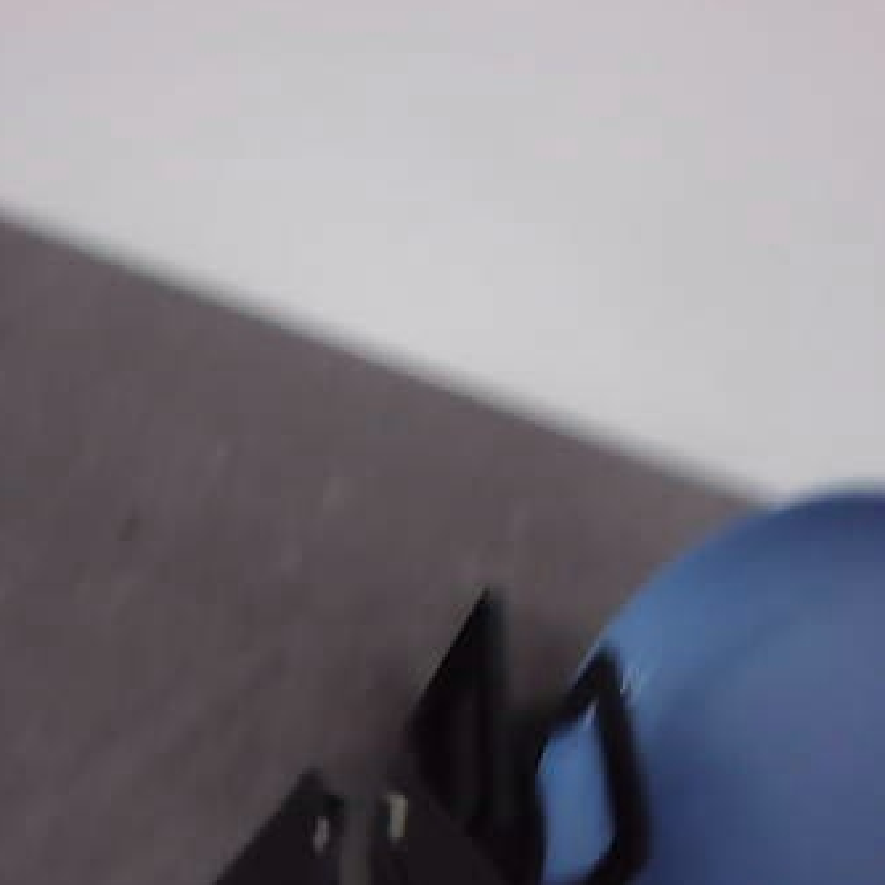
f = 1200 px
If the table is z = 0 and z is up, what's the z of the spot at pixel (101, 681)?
0 mm
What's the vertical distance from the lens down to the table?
328 mm
